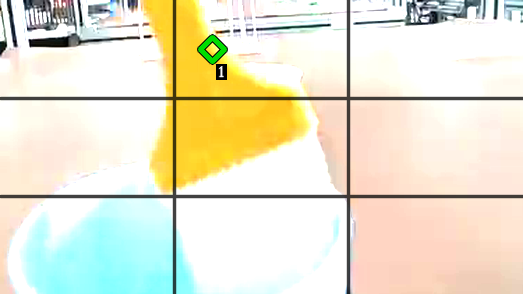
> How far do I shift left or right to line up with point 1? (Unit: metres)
right 0.004
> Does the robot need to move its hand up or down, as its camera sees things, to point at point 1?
up
